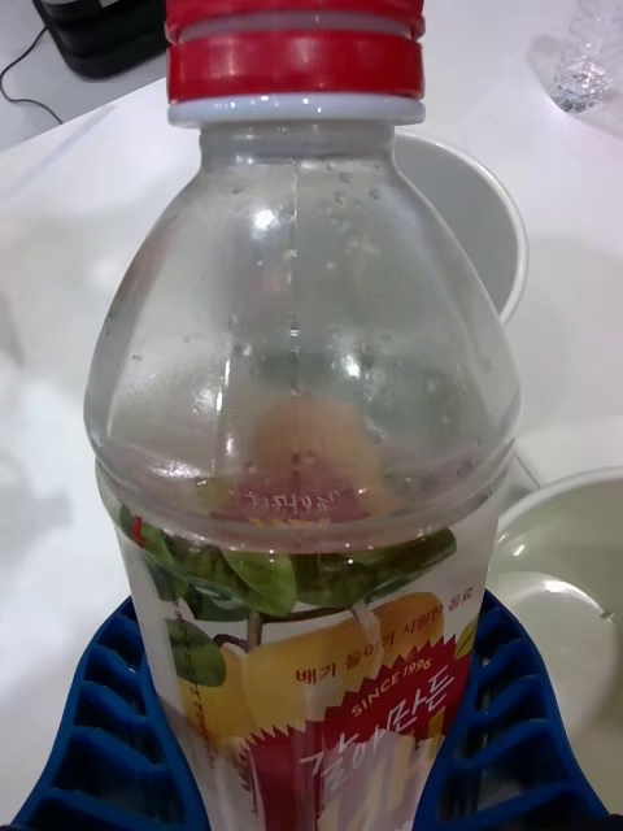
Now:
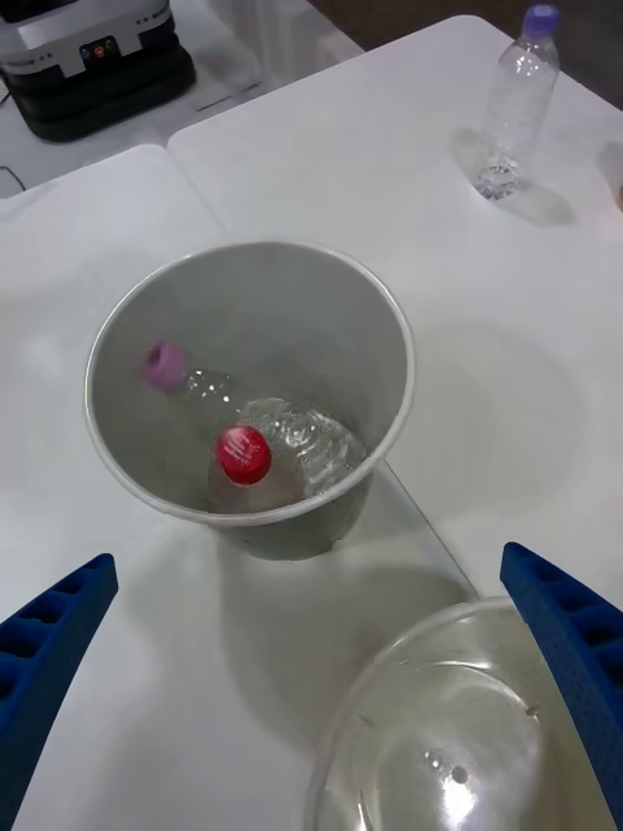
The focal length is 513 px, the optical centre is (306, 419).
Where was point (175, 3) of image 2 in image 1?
out of view
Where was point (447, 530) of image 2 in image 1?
[523, 446]
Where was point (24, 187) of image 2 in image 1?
[63, 127]
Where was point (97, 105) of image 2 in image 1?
[134, 37]
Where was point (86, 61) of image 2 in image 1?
out of view
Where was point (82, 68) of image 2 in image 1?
out of view
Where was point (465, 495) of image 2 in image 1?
[541, 413]
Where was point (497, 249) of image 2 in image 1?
[576, 166]
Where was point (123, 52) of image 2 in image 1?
out of view
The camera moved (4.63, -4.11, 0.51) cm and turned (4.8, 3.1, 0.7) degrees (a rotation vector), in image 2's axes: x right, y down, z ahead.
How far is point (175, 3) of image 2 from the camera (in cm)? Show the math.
In image 1: out of view, so can't triangulate
Estimated depth ≈ 248.3 cm
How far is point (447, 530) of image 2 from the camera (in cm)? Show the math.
In image 1: (523, 446)
Lens distortion: small
Corrected for the turn = (523, 446) rotated by (-4.8, -3.1, -0.7) degrees = (493, 486)
Parallax in x = 493 - 447 = 46 px
Pixels from centre = 493 - 306 = 187 px
Depth = (focal length * move right - pixels from centre * move ahead) / parallax = (513 * 4.63 - 187 * 0.51) / 46 = (2375.19 - 95.37) / 46 = 2279.82 / 46 = 49.6 cm
